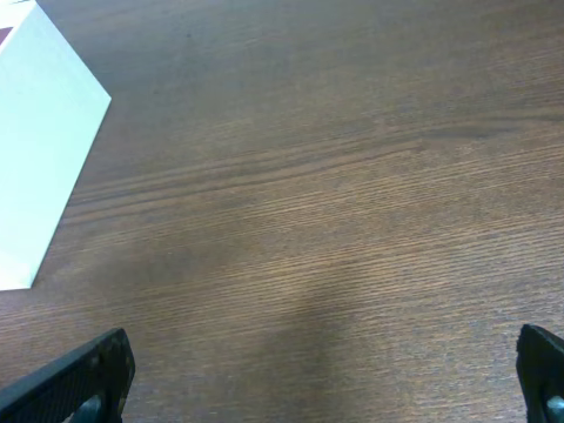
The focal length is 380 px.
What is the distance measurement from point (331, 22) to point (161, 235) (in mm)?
250

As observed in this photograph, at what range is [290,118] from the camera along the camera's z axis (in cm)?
29.7

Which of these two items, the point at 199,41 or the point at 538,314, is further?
the point at 199,41

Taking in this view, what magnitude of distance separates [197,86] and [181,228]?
0.151 metres

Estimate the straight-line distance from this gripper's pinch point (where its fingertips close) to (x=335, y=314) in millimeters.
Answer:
113

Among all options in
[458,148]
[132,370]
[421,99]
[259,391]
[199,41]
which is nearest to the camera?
[132,370]

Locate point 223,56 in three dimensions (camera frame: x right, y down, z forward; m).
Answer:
(-0.054, -0.147, 0.366)

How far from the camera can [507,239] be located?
0.201 metres

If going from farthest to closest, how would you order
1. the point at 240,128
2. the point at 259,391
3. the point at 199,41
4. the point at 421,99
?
the point at 199,41, the point at 240,128, the point at 421,99, the point at 259,391

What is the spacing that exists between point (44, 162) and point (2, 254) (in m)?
0.072

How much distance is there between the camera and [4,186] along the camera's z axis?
0.830 ft

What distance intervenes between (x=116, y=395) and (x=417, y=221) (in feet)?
0.587

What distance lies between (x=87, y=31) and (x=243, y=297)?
1.345 feet

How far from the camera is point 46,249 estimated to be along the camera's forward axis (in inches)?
11.11

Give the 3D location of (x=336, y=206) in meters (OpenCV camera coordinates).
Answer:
(0.035, -0.003, 0.241)

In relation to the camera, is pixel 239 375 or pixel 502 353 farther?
pixel 239 375

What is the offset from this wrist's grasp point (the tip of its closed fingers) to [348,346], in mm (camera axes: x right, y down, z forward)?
(26, 34, 98)

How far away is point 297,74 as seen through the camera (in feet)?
1.065

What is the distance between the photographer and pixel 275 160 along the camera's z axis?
0.276 metres

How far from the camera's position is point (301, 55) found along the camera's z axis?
0.339 meters

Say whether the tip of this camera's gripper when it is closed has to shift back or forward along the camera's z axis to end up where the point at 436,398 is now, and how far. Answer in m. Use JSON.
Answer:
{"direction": "forward", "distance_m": 0.075}

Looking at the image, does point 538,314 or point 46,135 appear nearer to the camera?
point 538,314

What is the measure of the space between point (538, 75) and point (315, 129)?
0.167 metres

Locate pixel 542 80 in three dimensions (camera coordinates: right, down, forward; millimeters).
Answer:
(186, -94, 255)

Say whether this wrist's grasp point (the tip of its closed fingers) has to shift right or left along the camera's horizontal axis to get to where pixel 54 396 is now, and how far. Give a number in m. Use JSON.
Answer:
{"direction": "left", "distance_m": 0.049}

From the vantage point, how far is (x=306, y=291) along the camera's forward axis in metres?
0.215

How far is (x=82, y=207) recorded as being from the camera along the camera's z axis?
298mm
